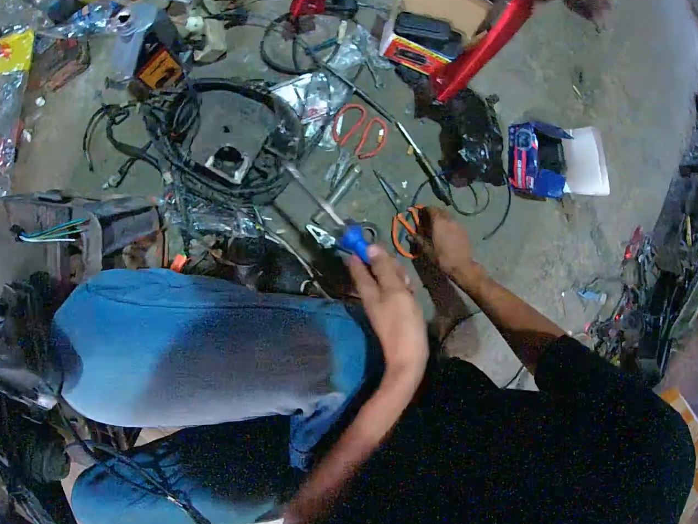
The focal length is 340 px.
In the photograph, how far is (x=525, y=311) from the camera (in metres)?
0.447

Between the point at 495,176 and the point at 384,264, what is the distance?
1.512ft

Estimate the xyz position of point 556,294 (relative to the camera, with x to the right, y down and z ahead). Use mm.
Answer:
(547, 91, 769)

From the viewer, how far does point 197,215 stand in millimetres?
551

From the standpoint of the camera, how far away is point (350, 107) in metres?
0.592

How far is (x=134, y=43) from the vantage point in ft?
1.081

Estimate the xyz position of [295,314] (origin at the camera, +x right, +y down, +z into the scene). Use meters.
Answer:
(-0.052, 0.052, 0.328)

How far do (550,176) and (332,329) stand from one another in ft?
1.979

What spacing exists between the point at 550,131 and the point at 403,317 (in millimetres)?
590

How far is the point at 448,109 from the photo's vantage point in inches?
24.91

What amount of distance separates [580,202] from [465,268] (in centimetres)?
49.3

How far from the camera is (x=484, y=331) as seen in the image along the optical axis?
2.465ft

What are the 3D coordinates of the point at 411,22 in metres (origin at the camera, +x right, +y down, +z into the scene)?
(0.121, -0.430, 0.494)

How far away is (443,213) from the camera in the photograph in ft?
2.016

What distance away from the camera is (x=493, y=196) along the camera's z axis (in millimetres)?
691

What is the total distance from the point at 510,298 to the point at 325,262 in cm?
33.4

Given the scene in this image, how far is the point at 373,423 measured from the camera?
13.11 inches

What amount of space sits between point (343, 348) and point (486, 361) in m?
0.528
